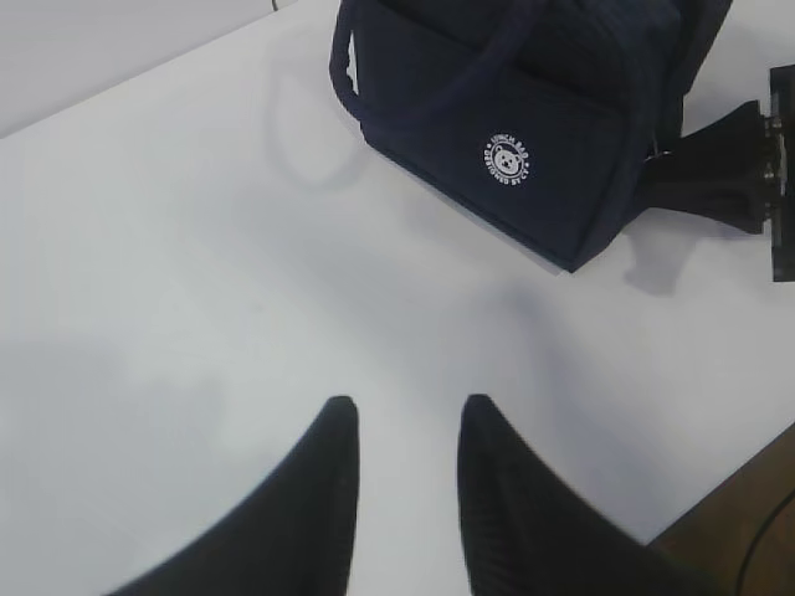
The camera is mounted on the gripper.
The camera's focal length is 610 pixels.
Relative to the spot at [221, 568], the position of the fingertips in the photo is higher.
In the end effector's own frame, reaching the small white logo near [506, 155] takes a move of 2.4 inches right, 0.5 inches up and 10.7 inches forward.
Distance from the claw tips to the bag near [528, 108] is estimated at 10.1 inches.
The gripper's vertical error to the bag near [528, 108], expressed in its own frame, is 1.7 inches up.
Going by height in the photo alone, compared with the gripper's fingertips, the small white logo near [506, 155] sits higher.
